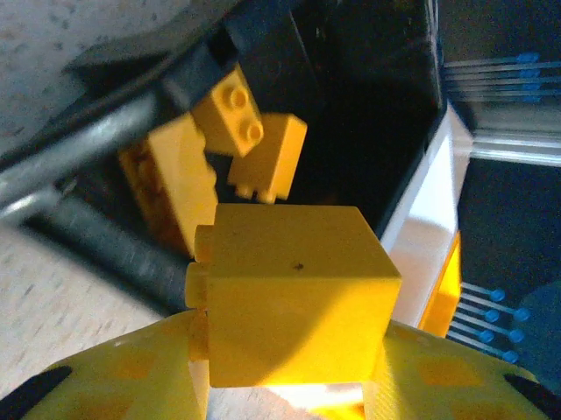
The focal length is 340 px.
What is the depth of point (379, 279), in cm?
7.3
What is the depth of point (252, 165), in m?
0.17
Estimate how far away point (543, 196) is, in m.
0.55
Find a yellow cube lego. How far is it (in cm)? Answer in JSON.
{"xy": [299, 282], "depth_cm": 7.2}
